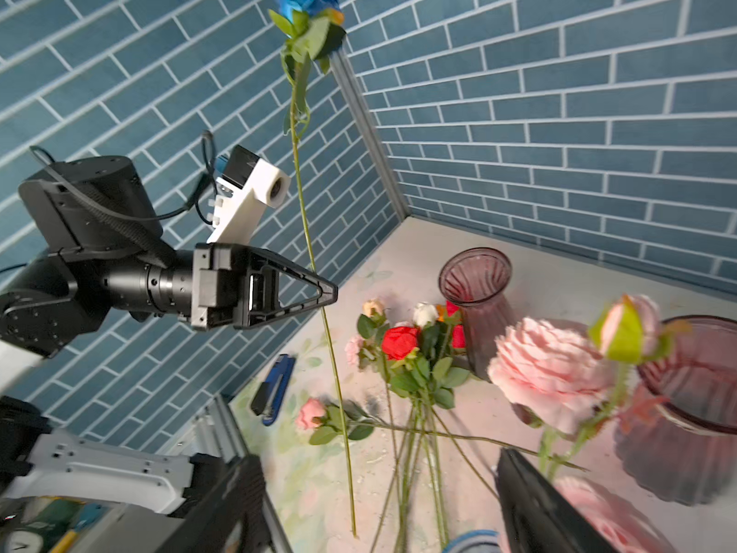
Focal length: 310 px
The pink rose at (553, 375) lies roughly 12.3 centimetres from the fingertips.
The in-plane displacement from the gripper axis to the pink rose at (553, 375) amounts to 9.8 centimetres right and 2.7 centimetres down.
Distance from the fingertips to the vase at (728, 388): 35.0 centimetres.
